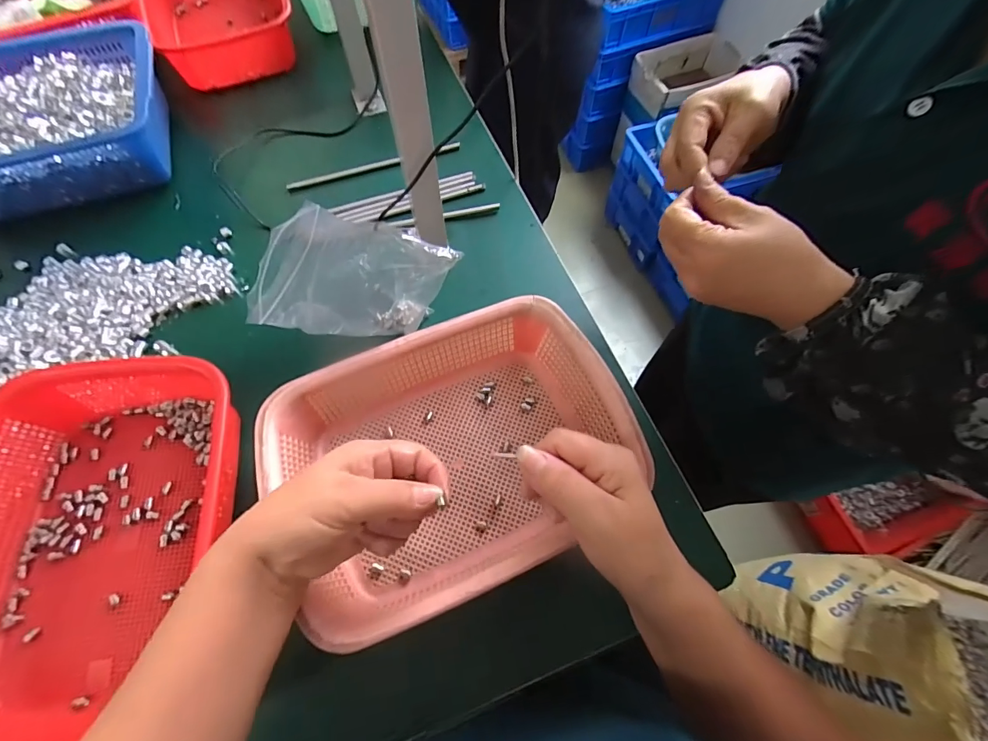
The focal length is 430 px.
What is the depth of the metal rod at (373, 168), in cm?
59.6
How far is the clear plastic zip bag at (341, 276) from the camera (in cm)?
42.8
